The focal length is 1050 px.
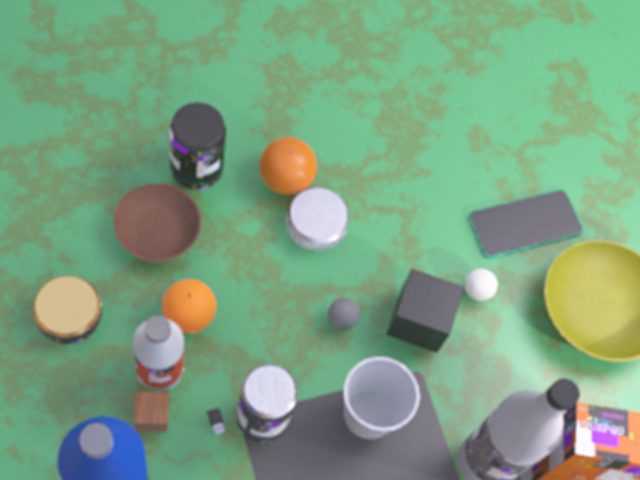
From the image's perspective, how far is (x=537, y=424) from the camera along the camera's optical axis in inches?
44.20

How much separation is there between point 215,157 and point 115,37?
29.6cm

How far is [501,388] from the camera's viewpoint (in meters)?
1.384

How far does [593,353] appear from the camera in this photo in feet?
4.584

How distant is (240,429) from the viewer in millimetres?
1308

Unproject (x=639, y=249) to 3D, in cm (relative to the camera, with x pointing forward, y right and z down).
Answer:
(150.0, 45.3, 1.4)

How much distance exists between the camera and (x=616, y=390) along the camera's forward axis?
1.404 metres

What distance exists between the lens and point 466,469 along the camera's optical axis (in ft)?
4.280

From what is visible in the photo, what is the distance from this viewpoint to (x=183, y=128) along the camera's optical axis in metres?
1.356

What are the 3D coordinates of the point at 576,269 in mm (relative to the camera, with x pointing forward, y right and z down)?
(1459, 354, 40)

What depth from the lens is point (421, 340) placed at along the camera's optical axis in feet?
4.504

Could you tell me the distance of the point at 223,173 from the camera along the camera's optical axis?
1.470 metres

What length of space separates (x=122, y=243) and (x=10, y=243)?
0.496 ft

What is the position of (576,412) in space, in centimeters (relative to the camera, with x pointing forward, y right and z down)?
(116.3, 28.3, 19.1)
